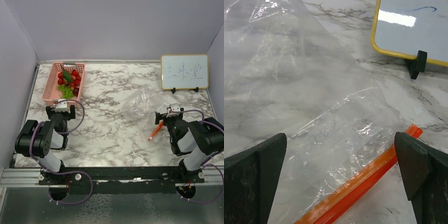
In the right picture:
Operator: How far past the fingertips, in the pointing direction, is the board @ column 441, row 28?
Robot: 7.7 in
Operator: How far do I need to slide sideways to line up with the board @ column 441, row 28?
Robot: right by 6.0 in
